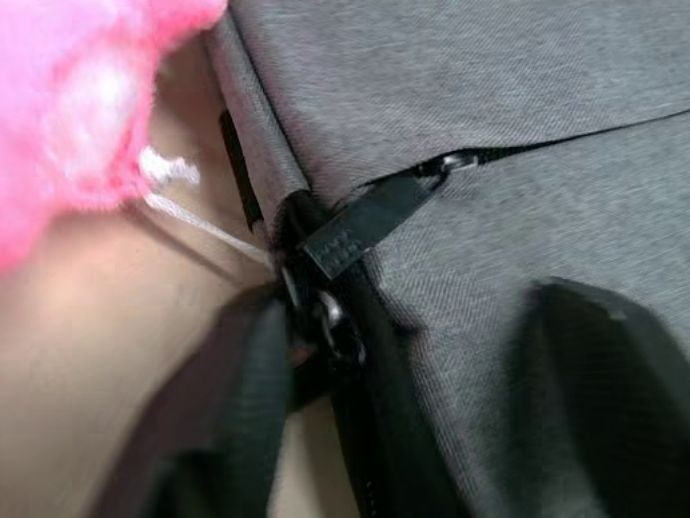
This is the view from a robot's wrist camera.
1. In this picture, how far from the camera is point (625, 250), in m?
0.107 metres
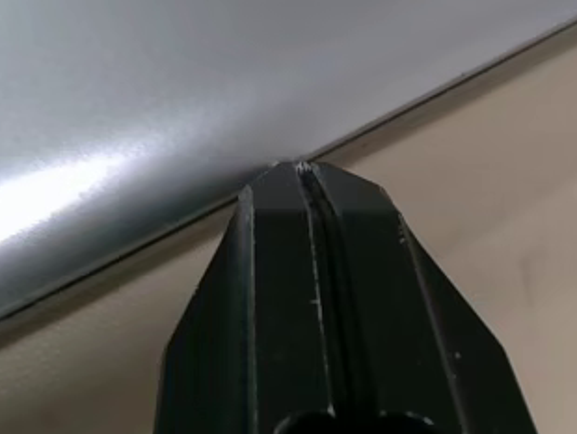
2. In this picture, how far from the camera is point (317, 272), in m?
0.074 metres
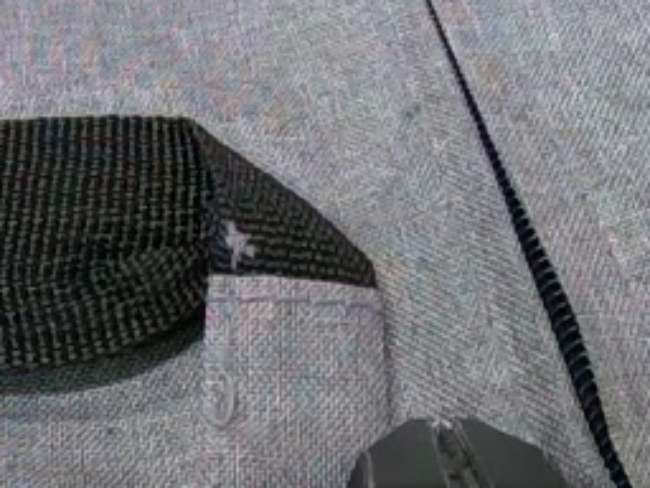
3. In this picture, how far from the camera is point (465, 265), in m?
0.110 metres
